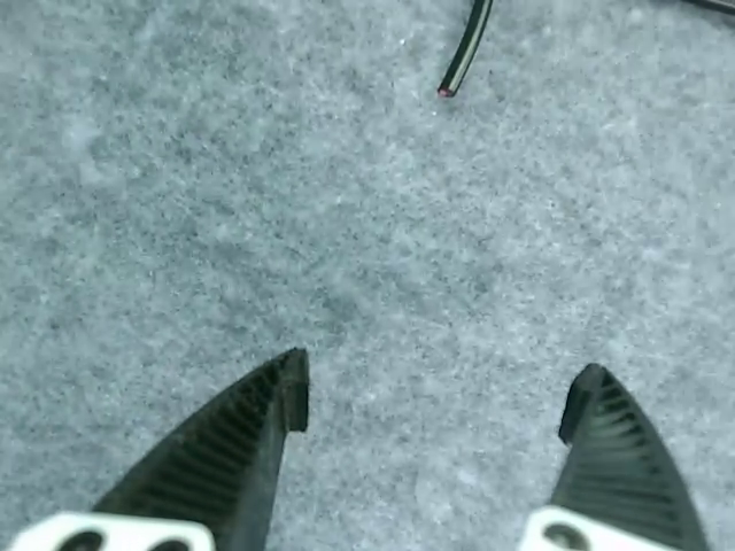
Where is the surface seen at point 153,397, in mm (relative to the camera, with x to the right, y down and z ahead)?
(-62, 38, 158)

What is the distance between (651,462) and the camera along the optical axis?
9.0cm

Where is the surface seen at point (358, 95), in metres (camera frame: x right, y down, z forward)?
(0.000, -0.054, 0.161)

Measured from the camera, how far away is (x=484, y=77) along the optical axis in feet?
0.532

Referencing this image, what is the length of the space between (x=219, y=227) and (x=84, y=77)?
0.203ft

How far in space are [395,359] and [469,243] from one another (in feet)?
0.139

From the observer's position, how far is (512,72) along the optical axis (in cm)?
16.2

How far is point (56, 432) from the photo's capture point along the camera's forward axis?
15.7cm

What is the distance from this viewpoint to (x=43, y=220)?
0.519 feet

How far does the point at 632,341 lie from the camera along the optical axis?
0.162 meters

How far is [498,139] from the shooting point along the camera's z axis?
6.36 inches

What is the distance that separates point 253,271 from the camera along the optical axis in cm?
15.9

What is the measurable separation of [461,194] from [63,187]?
0.397 feet

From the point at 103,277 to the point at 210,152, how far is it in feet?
0.163

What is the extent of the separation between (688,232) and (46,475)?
21.0cm

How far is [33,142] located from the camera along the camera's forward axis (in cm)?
15.9

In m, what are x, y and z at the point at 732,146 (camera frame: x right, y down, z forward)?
(0.117, -0.039, 0.164)

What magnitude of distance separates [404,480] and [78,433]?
0.099 m
